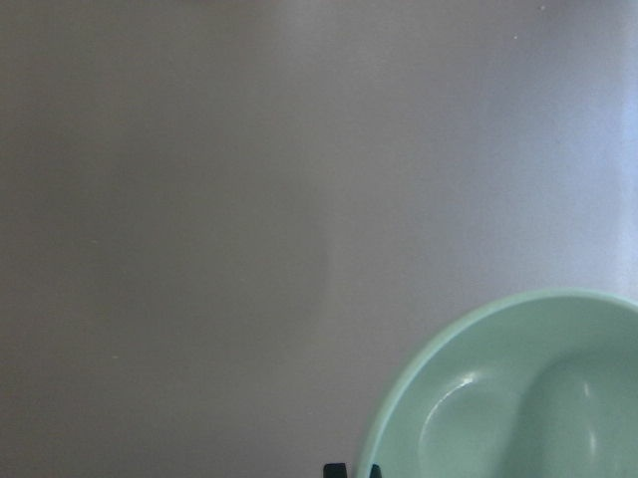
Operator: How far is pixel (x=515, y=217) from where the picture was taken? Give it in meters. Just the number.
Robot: 0.361
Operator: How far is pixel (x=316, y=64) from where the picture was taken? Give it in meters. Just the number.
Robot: 0.304
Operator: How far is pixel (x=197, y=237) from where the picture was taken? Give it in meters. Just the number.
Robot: 0.267
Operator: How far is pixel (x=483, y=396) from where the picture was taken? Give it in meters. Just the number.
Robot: 0.206
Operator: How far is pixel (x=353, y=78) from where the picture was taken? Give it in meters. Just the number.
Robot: 0.314
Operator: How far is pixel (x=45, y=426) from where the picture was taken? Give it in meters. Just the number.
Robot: 0.231
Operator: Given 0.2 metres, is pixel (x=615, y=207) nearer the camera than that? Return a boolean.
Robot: False
